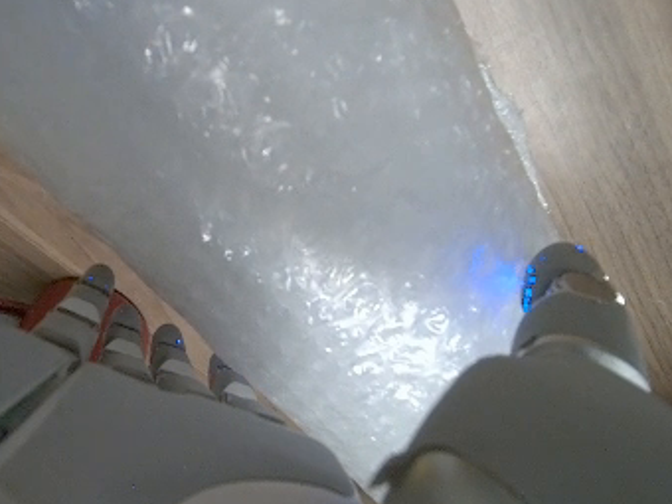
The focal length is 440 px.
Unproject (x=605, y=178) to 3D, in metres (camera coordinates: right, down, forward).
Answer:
(0.119, -0.029, 0.239)

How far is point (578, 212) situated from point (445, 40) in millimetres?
164

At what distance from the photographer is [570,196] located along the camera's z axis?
24.3 cm

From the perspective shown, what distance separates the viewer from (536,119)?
0.727 ft

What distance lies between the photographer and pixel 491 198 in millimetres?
128

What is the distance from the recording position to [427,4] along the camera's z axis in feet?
0.358

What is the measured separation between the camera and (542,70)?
0.690 feet

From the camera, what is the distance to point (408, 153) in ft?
0.360

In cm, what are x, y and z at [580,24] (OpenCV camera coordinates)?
(8.9, -7.9, 20.3)

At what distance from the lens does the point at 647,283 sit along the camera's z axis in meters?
0.275

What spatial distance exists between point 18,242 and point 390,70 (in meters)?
0.238

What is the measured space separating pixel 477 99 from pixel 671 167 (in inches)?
6.36

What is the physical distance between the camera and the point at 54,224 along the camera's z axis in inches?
8.88

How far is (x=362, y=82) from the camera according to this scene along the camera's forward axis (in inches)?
3.90

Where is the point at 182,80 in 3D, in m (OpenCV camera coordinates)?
(-0.031, -0.032, 0.086)
